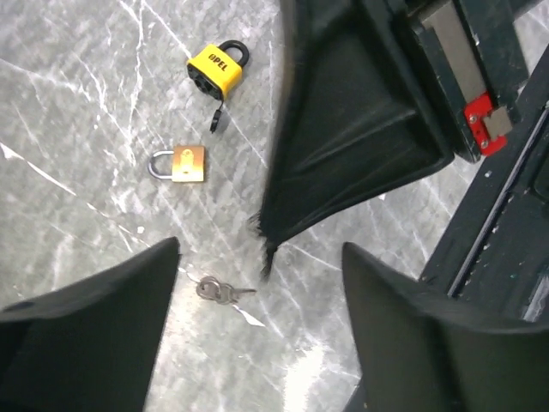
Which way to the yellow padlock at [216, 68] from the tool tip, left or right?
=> Pretty sure it's left.
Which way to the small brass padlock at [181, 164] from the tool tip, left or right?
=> Pretty sure it's left.
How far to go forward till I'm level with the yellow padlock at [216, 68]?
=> Looks like 9.4 in.
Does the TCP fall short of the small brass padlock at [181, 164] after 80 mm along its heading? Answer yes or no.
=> Yes.
